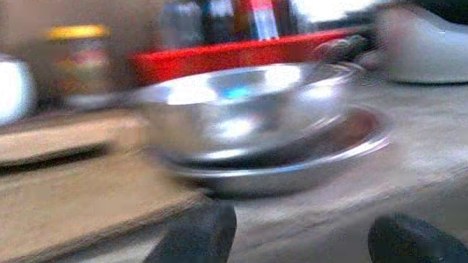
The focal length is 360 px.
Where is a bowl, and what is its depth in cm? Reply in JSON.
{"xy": [252, 115], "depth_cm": 18.9}
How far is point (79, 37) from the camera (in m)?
0.50
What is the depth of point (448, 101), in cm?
42.4
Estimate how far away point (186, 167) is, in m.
0.21
